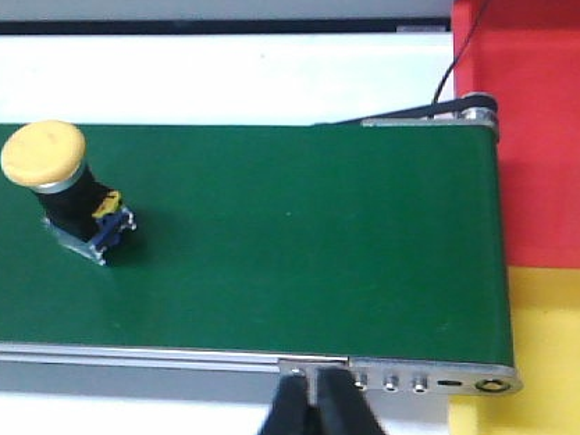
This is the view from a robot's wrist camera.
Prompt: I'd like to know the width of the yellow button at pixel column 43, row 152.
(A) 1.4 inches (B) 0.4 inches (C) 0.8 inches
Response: (A) 1.4 inches

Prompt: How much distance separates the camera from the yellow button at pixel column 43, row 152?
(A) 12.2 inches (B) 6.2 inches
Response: (A) 12.2 inches

